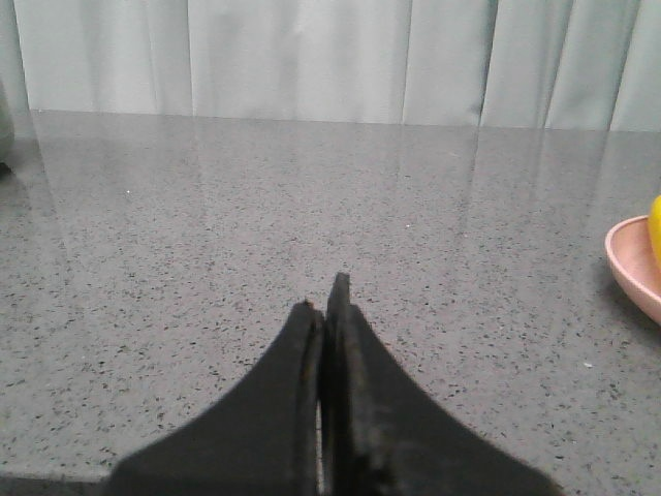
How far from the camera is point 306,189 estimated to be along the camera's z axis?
1.591ft

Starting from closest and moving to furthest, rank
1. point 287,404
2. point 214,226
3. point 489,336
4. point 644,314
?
point 287,404
point 489,336
point 644,314
point 214,226

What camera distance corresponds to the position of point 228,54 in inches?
29.08

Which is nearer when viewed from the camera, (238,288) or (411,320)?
(411,320)

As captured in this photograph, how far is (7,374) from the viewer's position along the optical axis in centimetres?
23.9

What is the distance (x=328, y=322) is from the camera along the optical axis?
0.122m

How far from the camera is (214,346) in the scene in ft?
0.853

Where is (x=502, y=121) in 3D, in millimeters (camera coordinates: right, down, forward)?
(255, -155, 759)

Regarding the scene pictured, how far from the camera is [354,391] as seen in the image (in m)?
0.082

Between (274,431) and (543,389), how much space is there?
0.206 meters

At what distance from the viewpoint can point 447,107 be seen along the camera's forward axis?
29.74 inches

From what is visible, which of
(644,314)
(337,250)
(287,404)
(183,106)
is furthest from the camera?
(183,106)

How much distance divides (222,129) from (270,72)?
0.117m

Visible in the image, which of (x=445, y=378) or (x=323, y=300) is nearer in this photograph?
(x=445, y=378)

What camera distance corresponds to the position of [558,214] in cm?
43.7

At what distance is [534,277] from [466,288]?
0.051 meters

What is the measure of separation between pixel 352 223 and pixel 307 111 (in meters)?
0.400

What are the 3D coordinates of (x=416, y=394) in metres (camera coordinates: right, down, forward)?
(0.014, 0.027, 0.082)

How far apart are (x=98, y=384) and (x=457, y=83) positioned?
64.7 centimetres

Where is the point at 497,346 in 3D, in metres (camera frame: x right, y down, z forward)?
(0.086, 0.063, 0.264)

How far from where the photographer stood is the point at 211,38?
731 mm

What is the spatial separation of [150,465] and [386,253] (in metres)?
0.311
